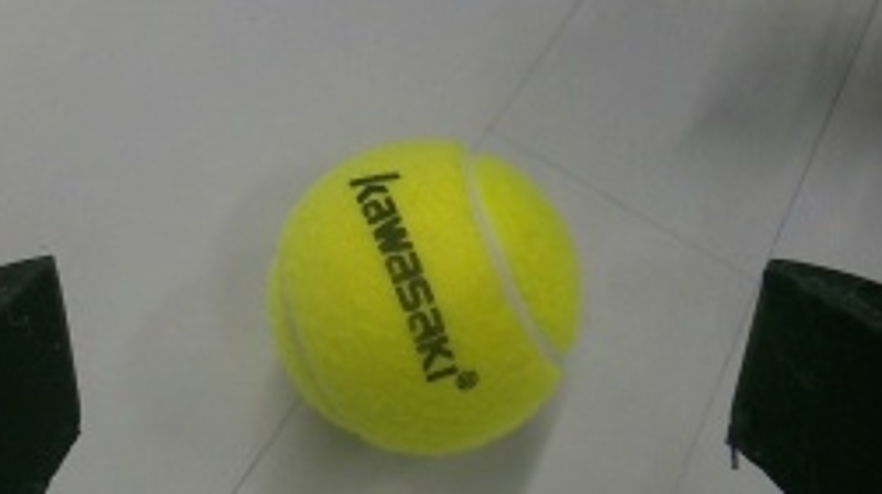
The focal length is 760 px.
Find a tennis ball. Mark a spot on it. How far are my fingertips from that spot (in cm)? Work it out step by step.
Where the fingertips would meet: pixel (390, 328), depth ≈ 10.8 cm
Tennis ball: pixel (421, 299), depth ≈ 13.5 cm
Ahead = object depth - fingertip depth = 13.5 - 10.8 = 2.7 cm
Right of the fingertips ≈ 0.7 cm
Down from the fingertips ≈ -0.6 cm
Total distance = √(ahead² + right² + down²) = √(2.7² + 0.7² + (-0.6)²) = 2.9 cm
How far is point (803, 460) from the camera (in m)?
0.08
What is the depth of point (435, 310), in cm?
13.5
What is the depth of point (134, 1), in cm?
23.9
